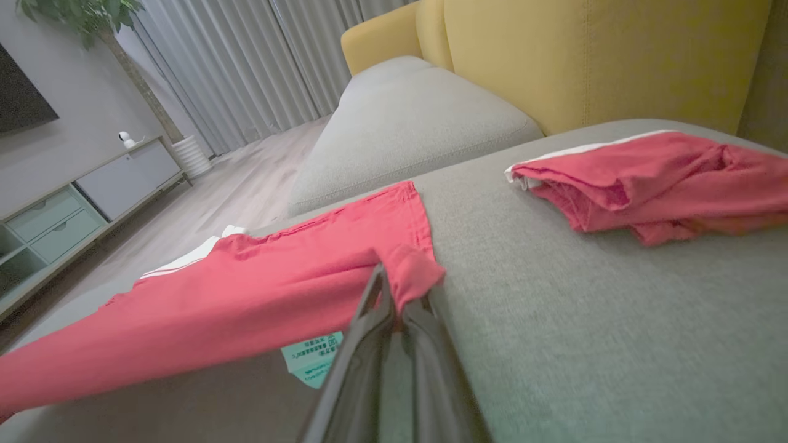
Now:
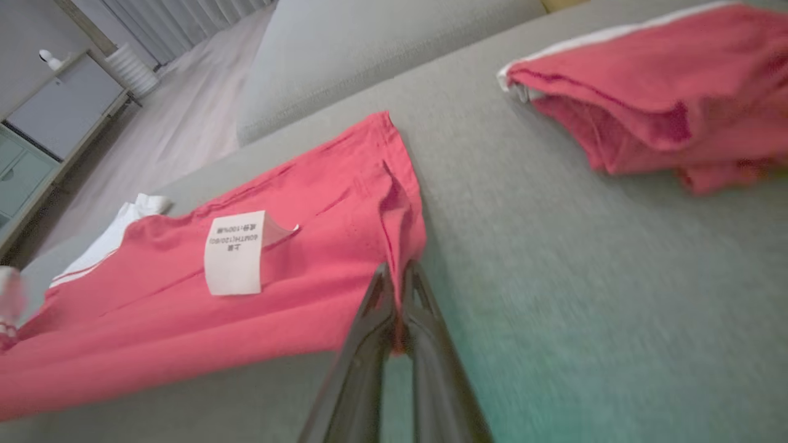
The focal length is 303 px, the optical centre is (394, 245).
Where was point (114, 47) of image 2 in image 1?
[182, 137]
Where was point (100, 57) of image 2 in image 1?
[168, 143]
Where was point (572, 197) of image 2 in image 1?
[560, 248]
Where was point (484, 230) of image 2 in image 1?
[495, 267]
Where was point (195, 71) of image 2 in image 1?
[245, 162]
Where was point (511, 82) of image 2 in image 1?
[514, 176]
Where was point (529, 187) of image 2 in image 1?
[529, 241]
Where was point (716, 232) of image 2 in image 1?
[664, 270]
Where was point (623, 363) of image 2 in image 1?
[601, 353]
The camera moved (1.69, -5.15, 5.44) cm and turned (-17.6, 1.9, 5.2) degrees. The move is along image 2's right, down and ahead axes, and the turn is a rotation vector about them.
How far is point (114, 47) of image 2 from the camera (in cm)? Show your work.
In image 1: (182, 137)
Lens distortion: too large to triangulate
Estimated depth ≈ 242.9 cm
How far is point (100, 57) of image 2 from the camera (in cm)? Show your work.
In image 1: (168, 143)
Lens distortion: too large to triangulate
Estimated depth ≈ 214.5 cm
